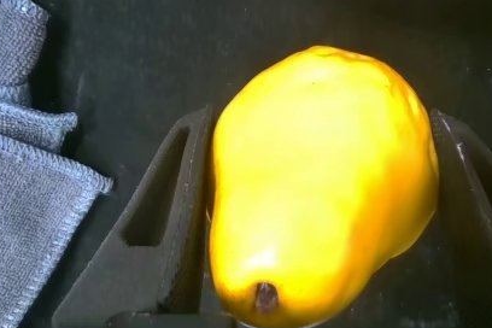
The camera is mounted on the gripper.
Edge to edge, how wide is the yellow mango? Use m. Maybe 0.065 meters.
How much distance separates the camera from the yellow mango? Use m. About 0.094 meters.
